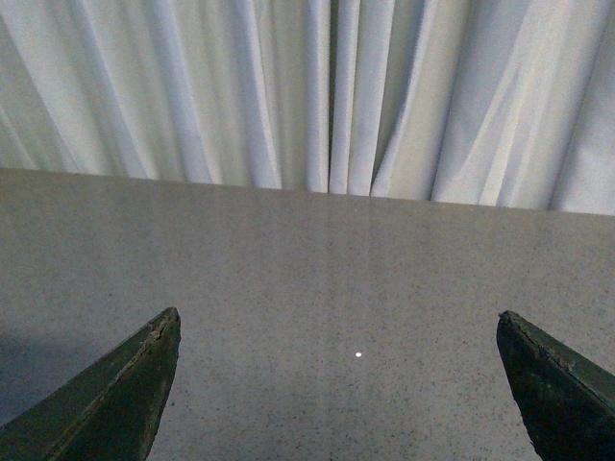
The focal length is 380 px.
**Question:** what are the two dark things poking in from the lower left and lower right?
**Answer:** the gripper's fingers

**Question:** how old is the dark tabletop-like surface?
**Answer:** Can't tell its age from the photo.

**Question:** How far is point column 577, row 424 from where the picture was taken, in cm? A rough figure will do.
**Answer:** 7 centimeters

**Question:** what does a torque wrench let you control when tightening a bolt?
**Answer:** how much torque is applied

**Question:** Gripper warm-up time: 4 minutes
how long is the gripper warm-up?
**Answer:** The gripper warm-up is 4 minutes.

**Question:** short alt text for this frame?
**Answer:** Gripper over a bare grey surface, pale folds behind

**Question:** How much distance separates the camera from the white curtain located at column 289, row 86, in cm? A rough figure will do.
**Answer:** 62 centimeters

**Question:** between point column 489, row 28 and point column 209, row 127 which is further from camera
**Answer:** point column 209, row 127

